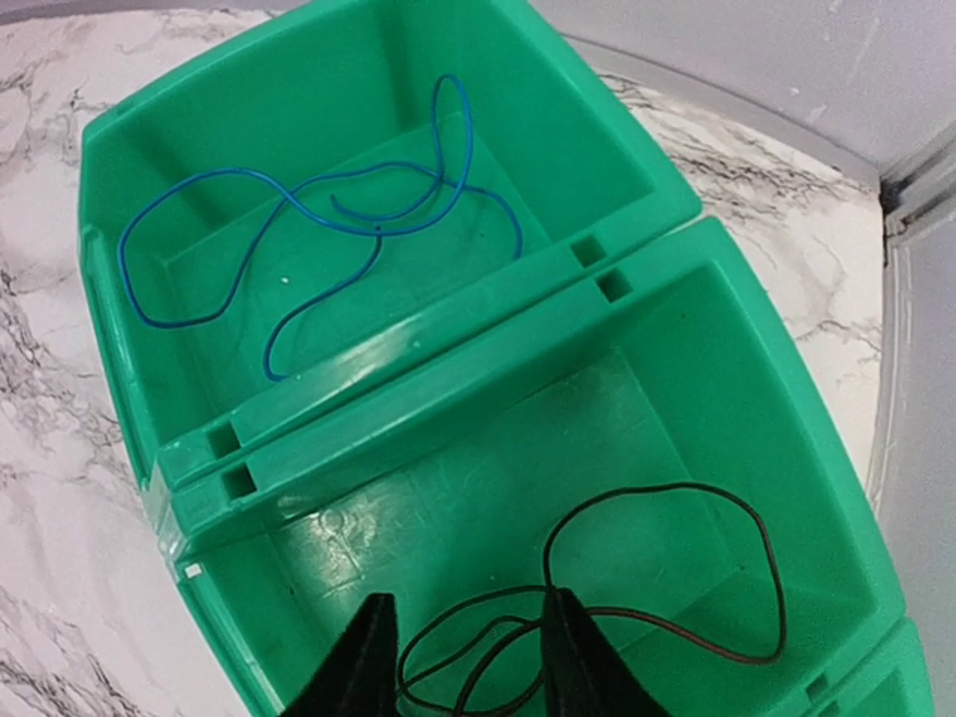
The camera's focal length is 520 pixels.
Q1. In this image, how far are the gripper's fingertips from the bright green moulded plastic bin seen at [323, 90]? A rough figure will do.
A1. 17 cm.

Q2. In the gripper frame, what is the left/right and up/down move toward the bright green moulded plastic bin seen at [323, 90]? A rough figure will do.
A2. Left: 5 cm, up: 10 cm.

